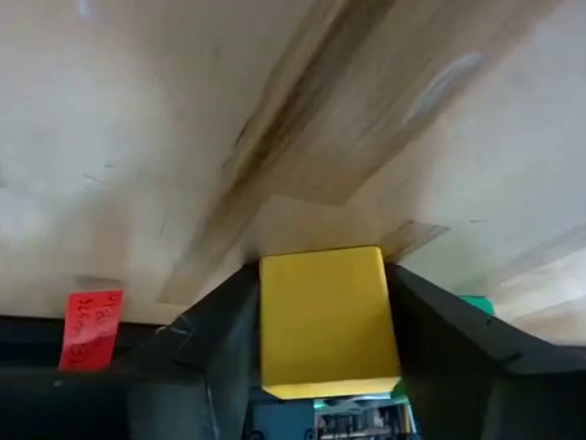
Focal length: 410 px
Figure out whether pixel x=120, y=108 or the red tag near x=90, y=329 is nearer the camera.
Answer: Pixel x=120, y=108.
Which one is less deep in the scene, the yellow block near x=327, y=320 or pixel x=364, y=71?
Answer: Pixel x=364, y=71.
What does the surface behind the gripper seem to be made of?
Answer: It seems to be made of light-coloured wood.
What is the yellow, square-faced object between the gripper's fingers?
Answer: A yellow cube
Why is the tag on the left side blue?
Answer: The tag on the left isn't blue; it is red.
